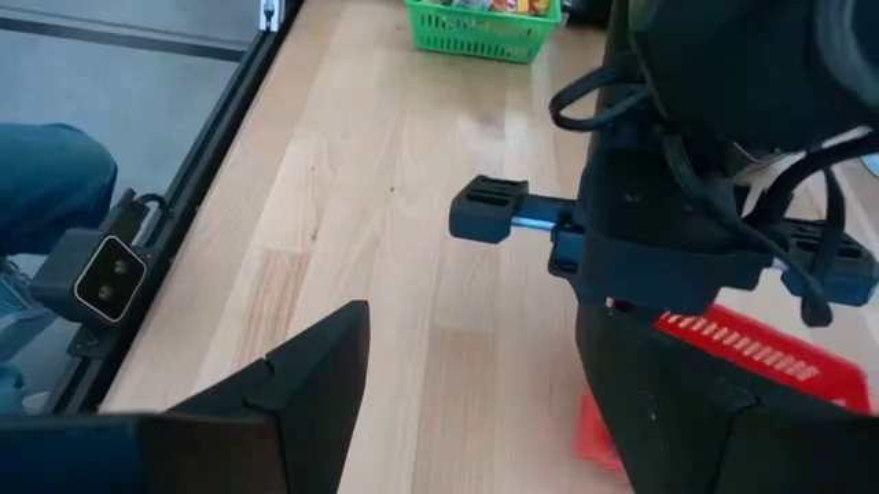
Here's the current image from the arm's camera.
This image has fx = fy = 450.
Compared with the green basket at (489, 34), is the red basket at (734, 336) on the right or the left in the picture? right
Vertically in the image, from the green basket at (489, 34) to the red basket at (734, 336): up or down? down
Which way, closer to the camera or farther from it, must the green basket at (489, 34) be carried to arrive at the red basket at (734, 336)? closer
